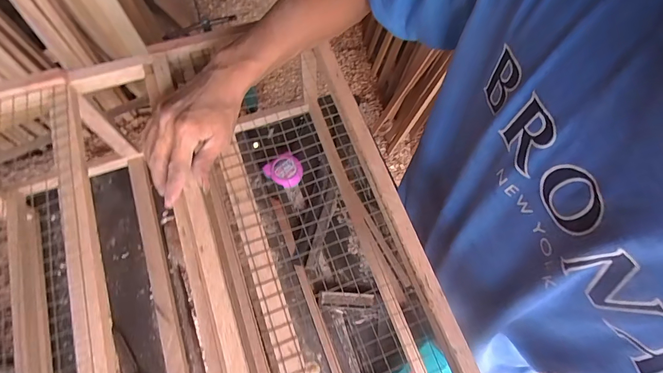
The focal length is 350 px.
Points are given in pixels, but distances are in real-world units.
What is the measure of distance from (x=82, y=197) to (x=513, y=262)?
443mm

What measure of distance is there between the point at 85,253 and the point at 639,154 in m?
0.459

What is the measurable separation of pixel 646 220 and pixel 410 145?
134.9 centimetres

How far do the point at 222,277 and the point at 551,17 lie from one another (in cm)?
33.8

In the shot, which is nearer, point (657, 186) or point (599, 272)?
point (657, 186)

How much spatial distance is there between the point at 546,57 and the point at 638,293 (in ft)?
0.506

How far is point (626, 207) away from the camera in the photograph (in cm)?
19.9

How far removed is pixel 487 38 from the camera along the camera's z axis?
0.289m

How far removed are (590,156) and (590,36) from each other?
7.0 cm

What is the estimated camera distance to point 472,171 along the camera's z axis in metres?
0.336

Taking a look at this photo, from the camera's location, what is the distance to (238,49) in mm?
388

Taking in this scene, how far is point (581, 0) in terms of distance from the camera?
0.684 feet

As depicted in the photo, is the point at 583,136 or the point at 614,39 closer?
the point at 614,39

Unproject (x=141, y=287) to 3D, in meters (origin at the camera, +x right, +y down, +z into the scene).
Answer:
(-0.334, 0.177, 0.622)

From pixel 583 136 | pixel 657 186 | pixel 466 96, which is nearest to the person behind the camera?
pixel 657 186

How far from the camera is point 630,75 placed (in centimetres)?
18.4

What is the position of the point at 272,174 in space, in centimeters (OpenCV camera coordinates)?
(-11.4, -2.2, 68.7)

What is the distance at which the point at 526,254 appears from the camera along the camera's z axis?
0.297 meters

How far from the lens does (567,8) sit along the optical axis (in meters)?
0.217

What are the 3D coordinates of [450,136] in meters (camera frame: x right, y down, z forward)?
(0.125, -0.052, 0.371)

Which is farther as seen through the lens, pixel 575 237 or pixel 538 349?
pixel 538 349

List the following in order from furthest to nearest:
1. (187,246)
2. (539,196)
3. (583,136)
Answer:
1. (187,246)
2. (539,196)
3. (583,136)

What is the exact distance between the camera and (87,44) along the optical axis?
132.5 centimetres
